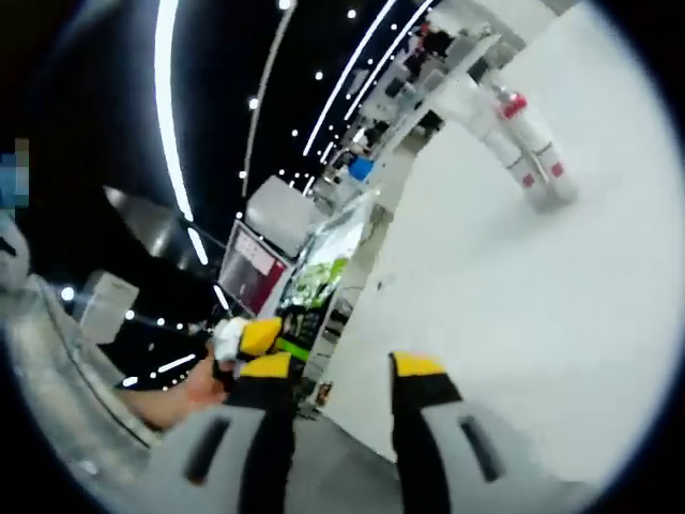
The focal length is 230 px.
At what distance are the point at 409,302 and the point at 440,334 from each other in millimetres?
121

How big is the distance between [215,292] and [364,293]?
5.27 m

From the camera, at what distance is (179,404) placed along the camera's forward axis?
0.18m

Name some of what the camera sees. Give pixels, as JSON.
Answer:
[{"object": "table", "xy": [535, 321]}]

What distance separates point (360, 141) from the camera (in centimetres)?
506.9

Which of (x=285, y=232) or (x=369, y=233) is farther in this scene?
(x=285, y=232)

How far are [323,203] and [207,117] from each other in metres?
2.68

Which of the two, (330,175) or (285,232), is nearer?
(285,232)

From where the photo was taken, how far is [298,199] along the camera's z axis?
490.4 cm

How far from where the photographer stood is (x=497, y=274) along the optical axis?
0.765 feet

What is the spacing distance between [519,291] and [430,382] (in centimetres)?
19.9

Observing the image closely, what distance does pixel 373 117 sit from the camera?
16.178ft

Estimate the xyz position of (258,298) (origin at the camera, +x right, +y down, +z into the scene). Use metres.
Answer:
(-0.304, 0.155, 0.760)

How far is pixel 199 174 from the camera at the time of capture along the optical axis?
9.098 ft

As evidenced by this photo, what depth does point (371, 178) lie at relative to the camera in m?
2.86

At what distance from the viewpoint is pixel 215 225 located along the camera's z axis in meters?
4.24

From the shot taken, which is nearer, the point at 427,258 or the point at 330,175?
the point at 427,258

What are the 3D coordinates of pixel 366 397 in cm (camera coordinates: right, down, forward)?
(3.8, 22.8, 30.5)
